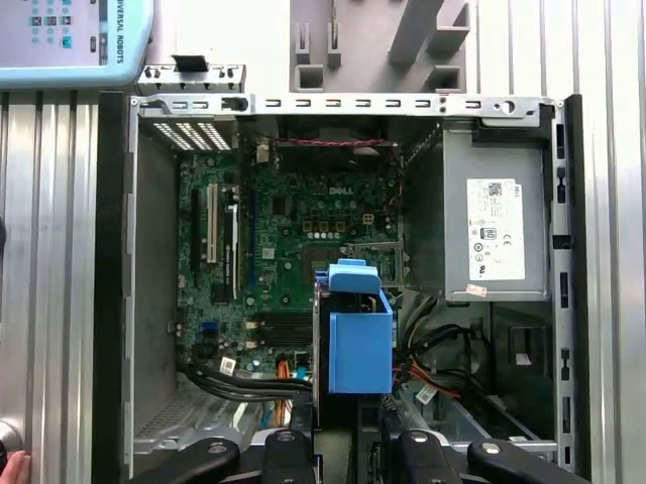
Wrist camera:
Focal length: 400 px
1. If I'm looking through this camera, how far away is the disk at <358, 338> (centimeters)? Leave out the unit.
12.6
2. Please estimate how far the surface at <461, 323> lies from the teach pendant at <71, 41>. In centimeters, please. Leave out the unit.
54.1
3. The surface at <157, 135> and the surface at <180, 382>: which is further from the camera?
surface at <180, 382>
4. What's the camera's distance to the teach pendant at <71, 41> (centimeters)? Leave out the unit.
44.1
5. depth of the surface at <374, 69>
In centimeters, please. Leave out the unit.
46.3
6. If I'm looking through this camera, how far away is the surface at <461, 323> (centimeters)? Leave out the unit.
45.1
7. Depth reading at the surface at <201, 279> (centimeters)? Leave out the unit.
43.9
